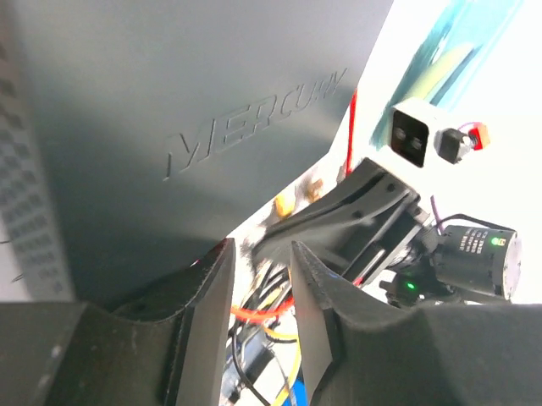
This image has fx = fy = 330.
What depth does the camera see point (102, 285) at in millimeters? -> 77
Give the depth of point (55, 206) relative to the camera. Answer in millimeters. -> 53
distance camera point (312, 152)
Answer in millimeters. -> 173
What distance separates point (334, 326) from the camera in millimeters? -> 53
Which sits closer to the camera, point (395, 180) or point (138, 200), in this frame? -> point (138, 200)
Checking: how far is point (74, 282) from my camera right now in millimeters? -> 69
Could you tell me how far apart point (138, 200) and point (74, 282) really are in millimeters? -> 21
